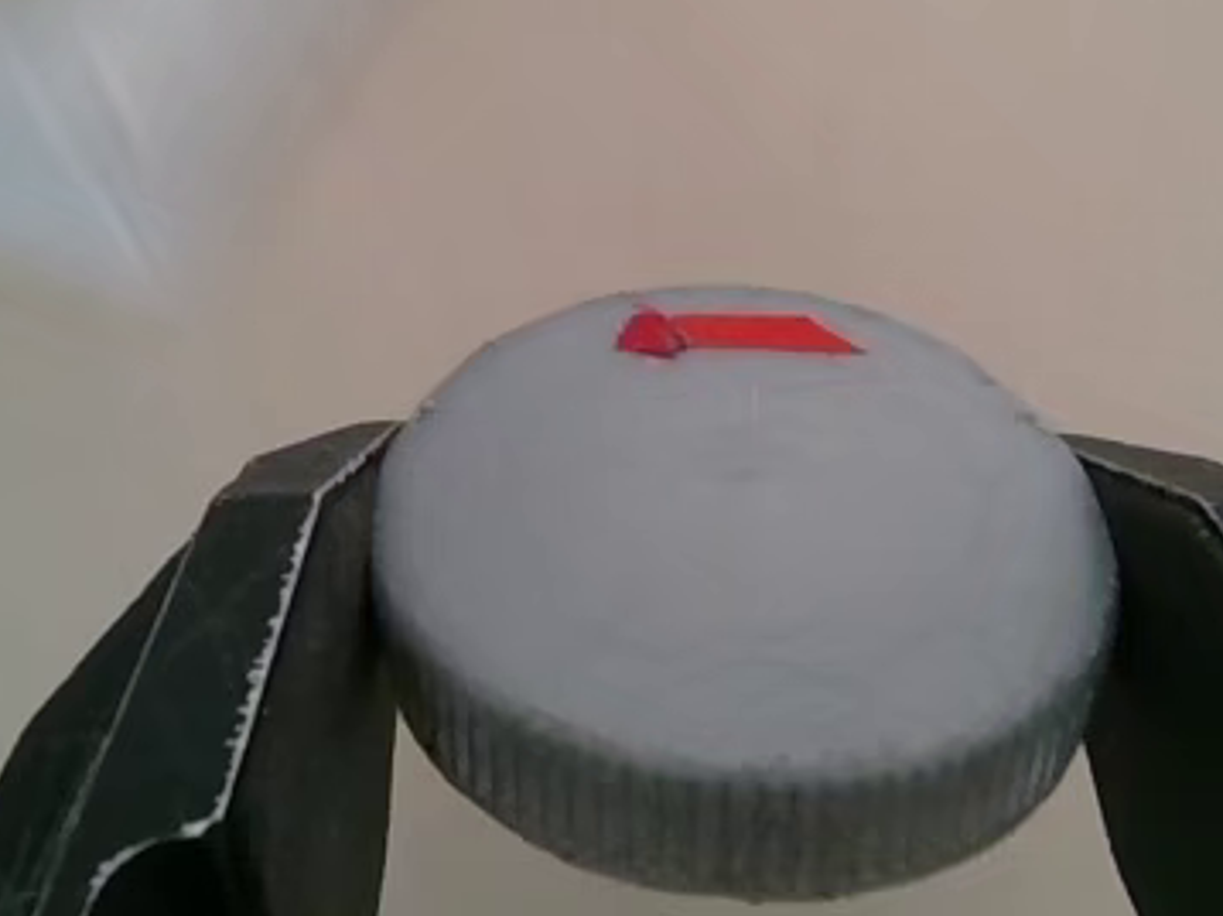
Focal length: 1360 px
Question: Width across the round grey ribbed screw lid at [749, 586], please. Use inches. Tell me briefly.
Answer: Looks like 1.7 in.

Question: Depth to the round grey ribbed screw lid at [749, 586], please. Use inches. Tell me briefly.
Answer: The depth is 3.1 in.

